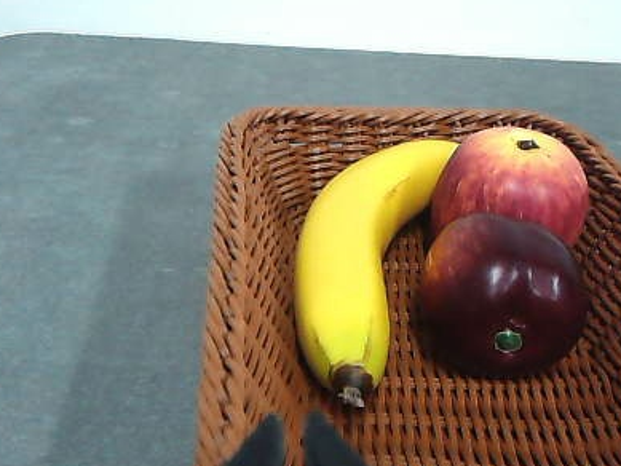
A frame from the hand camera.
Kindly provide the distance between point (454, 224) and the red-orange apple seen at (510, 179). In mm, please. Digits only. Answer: 39
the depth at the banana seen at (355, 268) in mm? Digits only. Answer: 296
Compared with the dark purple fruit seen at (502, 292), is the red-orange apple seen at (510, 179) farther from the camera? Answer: Yep
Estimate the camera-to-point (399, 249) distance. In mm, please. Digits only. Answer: 386
